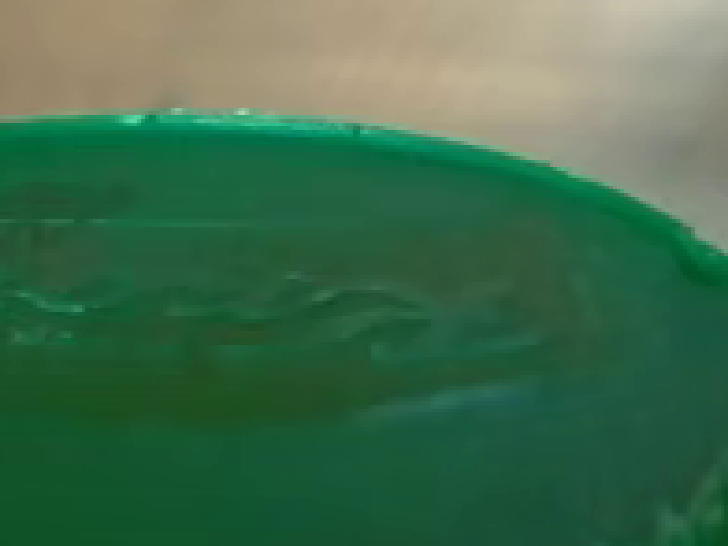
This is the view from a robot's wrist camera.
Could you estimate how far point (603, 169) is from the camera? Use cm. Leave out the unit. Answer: 27
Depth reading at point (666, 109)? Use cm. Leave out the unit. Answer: 26
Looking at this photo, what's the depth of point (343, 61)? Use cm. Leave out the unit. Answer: 30
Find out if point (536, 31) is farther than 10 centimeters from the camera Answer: Yes.
